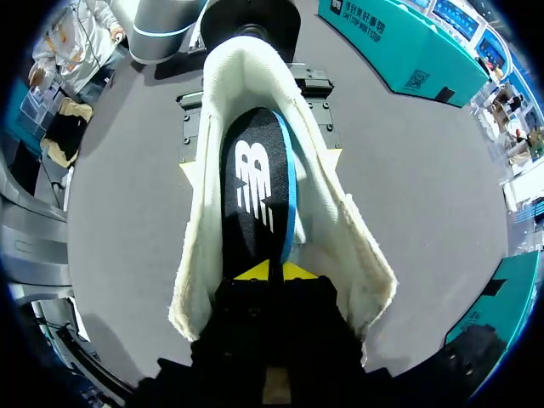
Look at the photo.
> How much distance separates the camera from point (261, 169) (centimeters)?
10.2 cm
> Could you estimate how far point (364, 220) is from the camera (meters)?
0.161 m
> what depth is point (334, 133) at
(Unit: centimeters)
12.3 cm
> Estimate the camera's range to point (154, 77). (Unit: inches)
9.1 in
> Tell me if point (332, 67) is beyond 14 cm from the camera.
yes
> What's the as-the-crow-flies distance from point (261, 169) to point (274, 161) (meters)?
0.009 m
